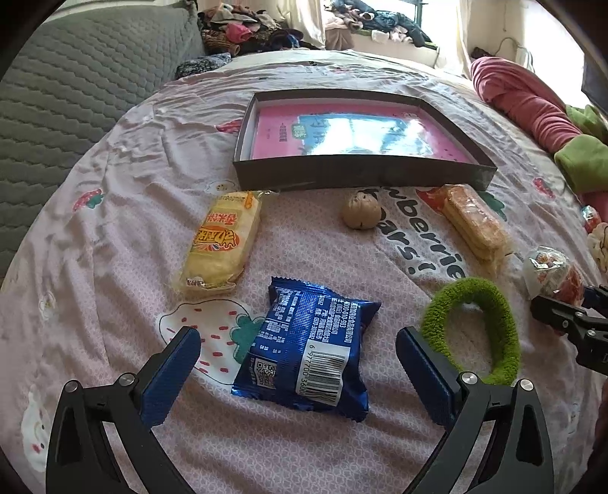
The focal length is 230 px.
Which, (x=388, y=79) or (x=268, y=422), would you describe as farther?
(x=388, y=79)

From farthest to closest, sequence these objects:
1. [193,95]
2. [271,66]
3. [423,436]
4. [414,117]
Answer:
[271,66], [193,95], [414,117], [423,436]

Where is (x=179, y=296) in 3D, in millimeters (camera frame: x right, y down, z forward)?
(-83, 25, 145)

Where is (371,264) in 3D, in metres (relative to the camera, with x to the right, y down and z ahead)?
(0.050, 0.003, 0.161)

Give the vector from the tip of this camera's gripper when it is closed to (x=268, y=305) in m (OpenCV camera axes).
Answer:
(-0.020, -0.006, 0.015)

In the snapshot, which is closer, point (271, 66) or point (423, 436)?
point (423, 436)

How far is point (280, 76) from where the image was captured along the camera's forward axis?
452 millimetres

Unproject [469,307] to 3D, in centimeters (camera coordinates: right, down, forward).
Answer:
(11.6, 3.3, 12.9)

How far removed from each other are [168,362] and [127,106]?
872 millimetres

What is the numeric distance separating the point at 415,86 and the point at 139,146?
65.3 cm

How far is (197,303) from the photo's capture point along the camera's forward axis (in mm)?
144

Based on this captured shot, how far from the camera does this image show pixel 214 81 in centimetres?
48.1

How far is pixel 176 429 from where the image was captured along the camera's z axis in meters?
0.093

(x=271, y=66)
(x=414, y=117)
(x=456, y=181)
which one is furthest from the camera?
(x=271, y=66)

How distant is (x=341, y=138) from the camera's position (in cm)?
26.3

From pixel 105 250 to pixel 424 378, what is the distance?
25.5 centimetres

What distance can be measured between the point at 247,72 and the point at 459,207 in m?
0.688

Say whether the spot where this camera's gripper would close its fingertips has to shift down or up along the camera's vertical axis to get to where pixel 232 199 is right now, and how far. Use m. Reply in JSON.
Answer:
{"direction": "up", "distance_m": 0.080}

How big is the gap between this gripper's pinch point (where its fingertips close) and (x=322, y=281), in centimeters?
3.5

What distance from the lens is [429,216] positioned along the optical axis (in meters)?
0.192

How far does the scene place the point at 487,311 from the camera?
0.116 meters

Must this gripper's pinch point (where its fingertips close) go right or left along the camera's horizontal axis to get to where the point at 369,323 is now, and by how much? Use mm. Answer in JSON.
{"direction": "right", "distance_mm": 41}

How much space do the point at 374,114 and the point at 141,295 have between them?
0.387 meters

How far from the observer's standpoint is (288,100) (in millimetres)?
326

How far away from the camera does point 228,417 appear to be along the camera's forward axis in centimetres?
9.9

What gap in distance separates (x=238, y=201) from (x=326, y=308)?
10.1 cm

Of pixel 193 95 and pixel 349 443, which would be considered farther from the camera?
pixel 193 95
